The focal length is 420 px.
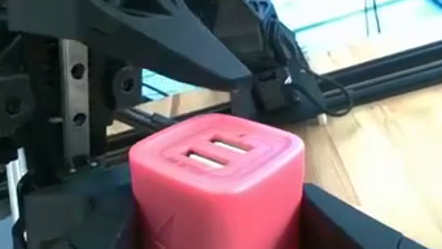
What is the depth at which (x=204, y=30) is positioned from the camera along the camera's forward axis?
0.463 feet

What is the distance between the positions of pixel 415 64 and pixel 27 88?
1.863 ft

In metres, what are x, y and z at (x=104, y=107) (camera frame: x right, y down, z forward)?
(-0.049, -0.007, 0.171)

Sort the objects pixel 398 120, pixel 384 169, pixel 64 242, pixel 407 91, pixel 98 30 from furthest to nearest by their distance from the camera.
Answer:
pixel 407 91 → pixel 398 120 → pixel 384 169 → pixel 98 30 → pixel 64 242

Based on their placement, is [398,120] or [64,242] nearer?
[64,242]

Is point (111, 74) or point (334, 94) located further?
point (334, 94)

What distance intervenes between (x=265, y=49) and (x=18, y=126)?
396mm

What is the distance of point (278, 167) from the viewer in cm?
9.1

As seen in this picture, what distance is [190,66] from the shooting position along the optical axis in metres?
0.124

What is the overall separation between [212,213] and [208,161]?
0.013m

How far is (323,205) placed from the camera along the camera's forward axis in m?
0.092

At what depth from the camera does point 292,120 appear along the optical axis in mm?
572

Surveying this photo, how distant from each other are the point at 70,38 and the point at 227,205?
0.079 meters

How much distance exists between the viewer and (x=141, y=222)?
0.304 ft

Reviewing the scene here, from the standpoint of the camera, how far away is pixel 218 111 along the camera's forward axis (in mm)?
639

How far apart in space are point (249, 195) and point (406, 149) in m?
0.442

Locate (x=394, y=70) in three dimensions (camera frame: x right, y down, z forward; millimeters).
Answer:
(239, -74, 605)

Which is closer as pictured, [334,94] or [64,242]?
[64,242]

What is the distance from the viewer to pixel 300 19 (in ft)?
9.722

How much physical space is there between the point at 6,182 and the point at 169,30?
643 mm

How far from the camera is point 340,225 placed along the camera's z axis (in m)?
0.082

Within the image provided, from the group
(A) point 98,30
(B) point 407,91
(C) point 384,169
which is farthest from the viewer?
(B) point 407,91

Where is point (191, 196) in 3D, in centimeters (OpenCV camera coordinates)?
(-0.6, 1.5, 8.6)
